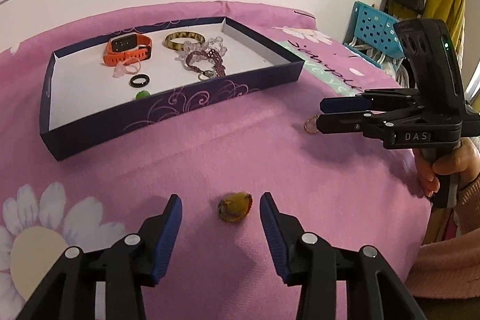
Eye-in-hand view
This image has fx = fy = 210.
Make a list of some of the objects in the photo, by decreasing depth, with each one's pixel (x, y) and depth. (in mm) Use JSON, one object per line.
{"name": "blue plastic basket", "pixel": [374, 27], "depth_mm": 599}
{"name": "yellow black bangle", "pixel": [169, 43], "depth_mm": 276}
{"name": "orange smartwatch", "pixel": [128, 49], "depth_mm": 268}
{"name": "beaded bracelet", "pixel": [212, 54], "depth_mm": 268}
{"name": "pink hair tie", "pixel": [121, 69], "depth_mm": 220}

